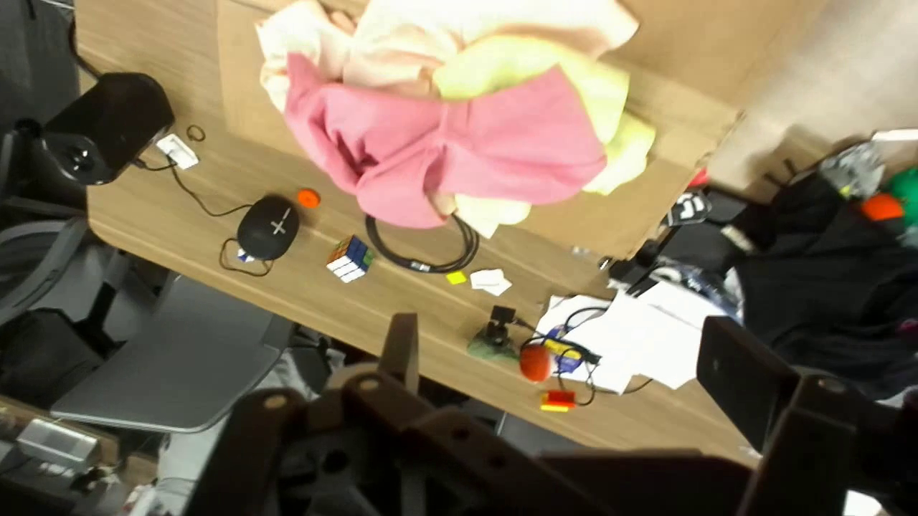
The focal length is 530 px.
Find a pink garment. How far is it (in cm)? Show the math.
Location: (505, 145)
Edges: (295, 137), (605, 153)
Size in the image = sqrt((605 - 295)^2 + (153 - 137)^2) = 310 px
True size ≈ 25.6 cm
Distance from the camera = focal length * true size / size in the image = 530 * 25.6 / 310 = 43.8 cm
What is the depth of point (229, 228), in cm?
106.8
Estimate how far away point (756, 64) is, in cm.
41.4
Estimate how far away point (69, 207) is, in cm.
215.5
